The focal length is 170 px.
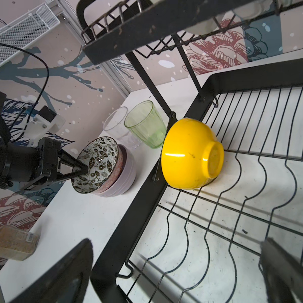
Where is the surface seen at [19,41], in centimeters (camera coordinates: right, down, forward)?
(-36.9, -29.5, 54.4)

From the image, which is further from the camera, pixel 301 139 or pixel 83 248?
pixel 301 139

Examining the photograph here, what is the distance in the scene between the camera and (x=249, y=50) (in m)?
0.44

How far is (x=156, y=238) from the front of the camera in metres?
0.29

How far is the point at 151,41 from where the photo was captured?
0.407 ft

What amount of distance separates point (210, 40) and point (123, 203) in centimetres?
48.8

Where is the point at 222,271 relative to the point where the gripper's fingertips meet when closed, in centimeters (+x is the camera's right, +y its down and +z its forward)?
(7.8, 9.5, 11.3)

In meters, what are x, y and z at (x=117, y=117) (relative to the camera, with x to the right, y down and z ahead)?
(-0.088, -0.088, 0.485)

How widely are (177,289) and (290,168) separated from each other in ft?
0.72

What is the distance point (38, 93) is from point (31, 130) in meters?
0.34

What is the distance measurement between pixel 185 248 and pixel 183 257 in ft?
0.04

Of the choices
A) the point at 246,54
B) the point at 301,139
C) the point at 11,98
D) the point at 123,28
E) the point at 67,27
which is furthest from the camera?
the point at 67,27

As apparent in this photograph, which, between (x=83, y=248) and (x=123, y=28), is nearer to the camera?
(x=83, y=248)

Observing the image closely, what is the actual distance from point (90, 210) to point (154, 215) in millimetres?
208

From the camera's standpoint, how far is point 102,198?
18.01 inches

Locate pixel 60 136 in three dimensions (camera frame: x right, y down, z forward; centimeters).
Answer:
(-32.8, -5.3, 68.7)

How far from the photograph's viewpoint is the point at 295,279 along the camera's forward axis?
0.190ft

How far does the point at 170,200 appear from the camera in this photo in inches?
12.58

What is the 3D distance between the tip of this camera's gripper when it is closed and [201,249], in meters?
0.17

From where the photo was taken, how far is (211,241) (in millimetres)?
233

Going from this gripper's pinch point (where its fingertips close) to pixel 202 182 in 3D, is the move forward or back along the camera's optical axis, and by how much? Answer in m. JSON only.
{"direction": "forward", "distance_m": 0.146}

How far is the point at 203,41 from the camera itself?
1.625 feet

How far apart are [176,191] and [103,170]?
17.9 cm

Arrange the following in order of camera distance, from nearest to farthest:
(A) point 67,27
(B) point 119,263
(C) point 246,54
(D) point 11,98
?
(B) point 119,263, (C) point 246,54, (D) point 11,98, (A) point 67,27

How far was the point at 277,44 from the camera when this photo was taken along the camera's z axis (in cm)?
39.0

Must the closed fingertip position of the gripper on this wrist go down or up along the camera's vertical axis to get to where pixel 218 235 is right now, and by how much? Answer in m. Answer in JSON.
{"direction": "down", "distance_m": 0.058}

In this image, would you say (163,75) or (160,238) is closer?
(160,238)
